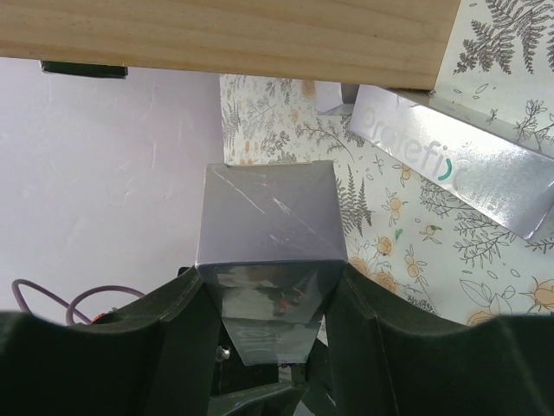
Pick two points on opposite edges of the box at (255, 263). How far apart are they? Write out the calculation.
True size: about 4.3 cm
Edge pixels: (196, 265), (346, 261)
Size in the image = sqrt((346 - 196)^2 + (265 - 261)^2) = 150 px
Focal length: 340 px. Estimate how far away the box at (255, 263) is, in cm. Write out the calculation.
Distance = focal length * true size / size in the image = 340 * 4.3 / 150 = 9.7 cm
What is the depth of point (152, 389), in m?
0.063
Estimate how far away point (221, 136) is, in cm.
81.1
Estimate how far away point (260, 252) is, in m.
0.098
